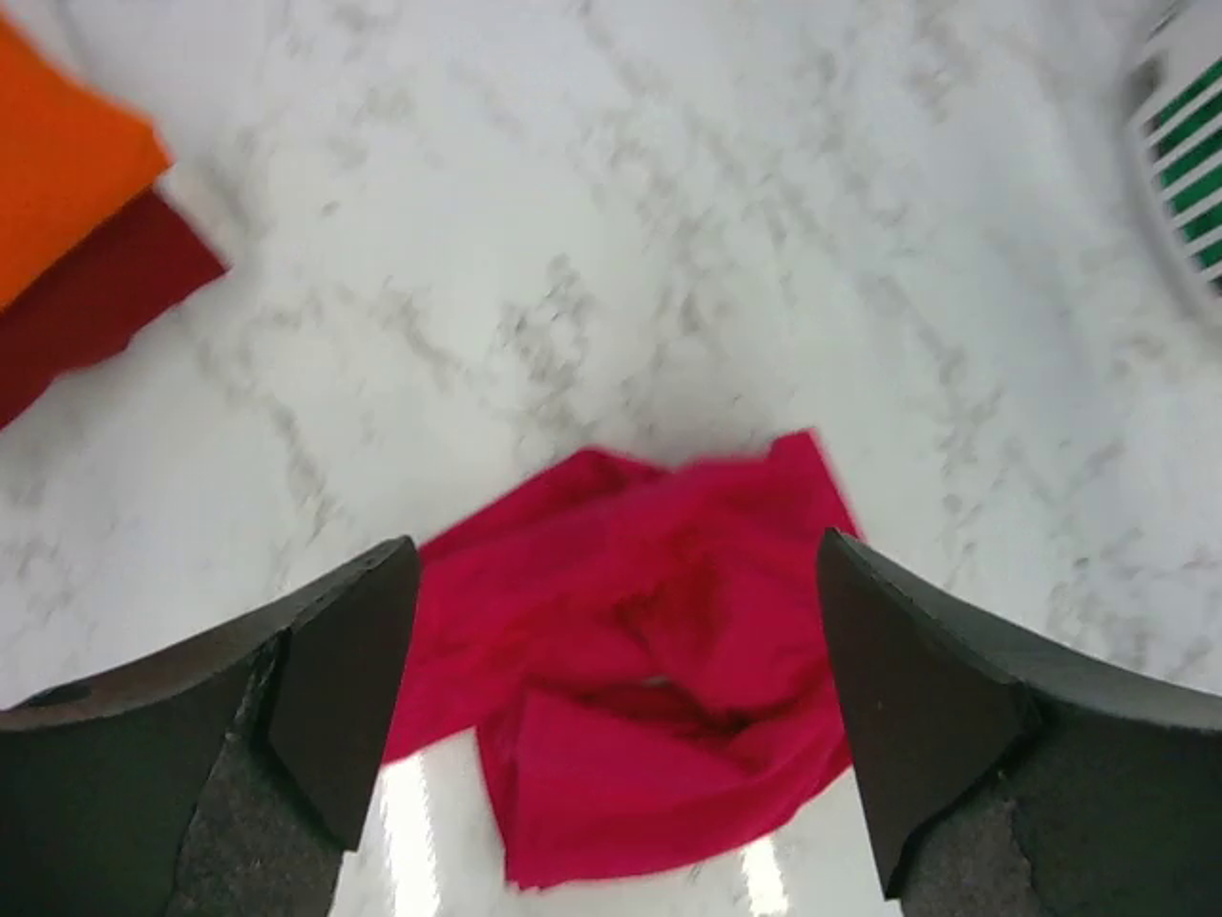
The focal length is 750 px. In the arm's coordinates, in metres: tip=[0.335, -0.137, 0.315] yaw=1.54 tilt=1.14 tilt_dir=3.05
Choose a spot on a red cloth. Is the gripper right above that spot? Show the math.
Red cloth: pixel (621, 625)
Where the gripper would land: (559, 617)
Gap right in the image ≈ 0.034 m
Gap up in the image ≈ -0.004 m
Image right, in the arm's axes = (cos(yaw), sin(yaw)) = (cos(1.54), sin(1.54)) = (0.031, 1.000)
Image up, in the arm's axes = (-sin(yaw), cos(yaw)) = (-1.000, 0.031)
Move = gap right × image right + gap up × image up = 0.034 × (0.031, 1.000) + (-0.004) × (-1.000, 0.031) = (0.005, 0.034) m
New position = tip + move = (0.335, -0.137) + (0.005, 0.034) = (0.340, -0.103) m
Length of the move = √(0.005² + 0.034²) = 0.034 m
Lined up (within 0.02 m)? 0.034 ≥ 0.02, so no
